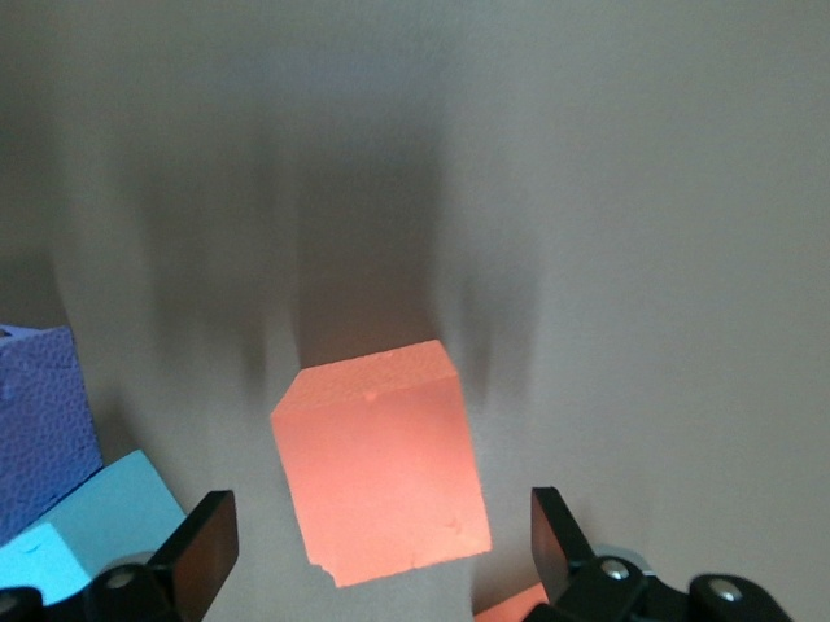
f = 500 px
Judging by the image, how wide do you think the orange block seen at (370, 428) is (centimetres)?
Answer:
In reality, the orange block seen at (370, 428) is 5.7 cm wide.
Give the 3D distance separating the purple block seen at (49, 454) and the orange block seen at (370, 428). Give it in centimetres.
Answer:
The 3D distance between the purple block seen at (49, 454) and the orange block seen at (370, 428) comes to 12.2 cm.
